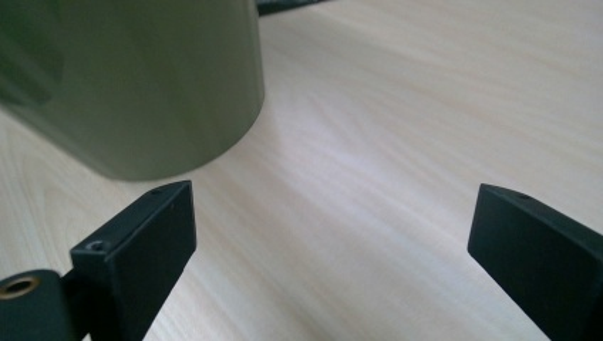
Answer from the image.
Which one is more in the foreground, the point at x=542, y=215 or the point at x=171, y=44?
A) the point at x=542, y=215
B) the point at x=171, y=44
A)
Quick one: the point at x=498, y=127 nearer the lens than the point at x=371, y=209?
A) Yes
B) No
B)
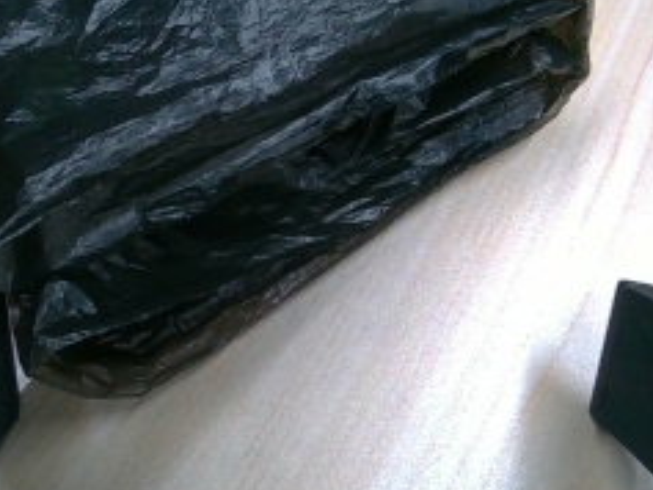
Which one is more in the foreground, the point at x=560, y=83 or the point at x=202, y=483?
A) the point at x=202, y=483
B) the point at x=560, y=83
A)
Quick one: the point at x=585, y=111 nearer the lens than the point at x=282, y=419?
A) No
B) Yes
A)
